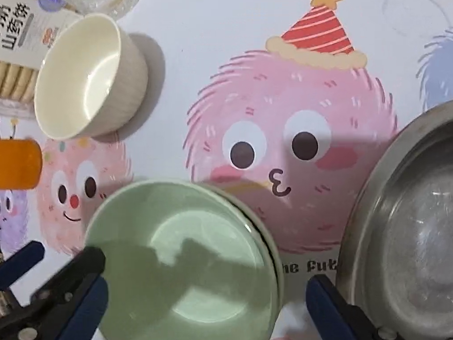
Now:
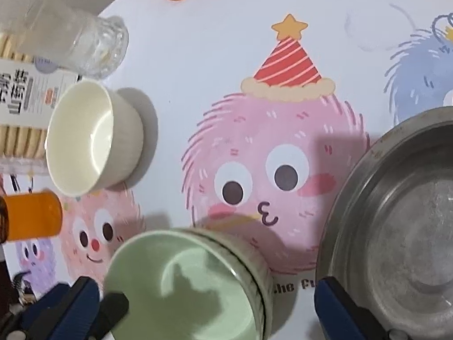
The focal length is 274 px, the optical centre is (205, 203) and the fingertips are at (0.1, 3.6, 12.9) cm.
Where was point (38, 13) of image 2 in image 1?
out of view
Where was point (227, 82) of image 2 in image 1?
[250, 40]
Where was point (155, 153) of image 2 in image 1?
[157, 105]
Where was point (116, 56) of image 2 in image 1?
[129, 0]
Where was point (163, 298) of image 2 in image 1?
[150, 265]
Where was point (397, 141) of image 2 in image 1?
[430, 125]
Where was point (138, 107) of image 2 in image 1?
[146, 53]
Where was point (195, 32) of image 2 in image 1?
out of view
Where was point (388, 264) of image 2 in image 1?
[401, 256]
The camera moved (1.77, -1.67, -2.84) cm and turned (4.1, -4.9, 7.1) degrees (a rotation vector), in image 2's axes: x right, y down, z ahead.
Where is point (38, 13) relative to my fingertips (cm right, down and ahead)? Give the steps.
Same point in image 1: out of view, so can't triangulate
Depth by eye ≈ 17.4 cm
Right of the camera ≈ -15.5 cm
Down from the camera ≈ -17.7 cm
Offset = (right, down, depth) − fingertips = (-15.5, -17.7, 17.4) − (0.1, 3.6, 12.9) = (-15.6, -21.3, 4.5) cm
Between the fingers? no
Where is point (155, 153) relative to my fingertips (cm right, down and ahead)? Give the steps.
Same point in image 1: (157, 105)
Lens distortion: too large to triangulate
Depth by eye ≈ 26.2 cm
Right of the camera = (x − centre x) × depth / focal length = (155 − 205) × 26.2 / 274 = -4.8 cm
Down from the camera = (y − centre y) × depth / focal length = (153 − 203) × 26.2 / 274 = -4.8 cm
Offset = (right, down, depth) − fingertips = (-4.8, -4.8, 26.2) − (0.1, 3.6, 12.9) = (-4.9, -8.4, 13.3) cm
Between the fingers? no
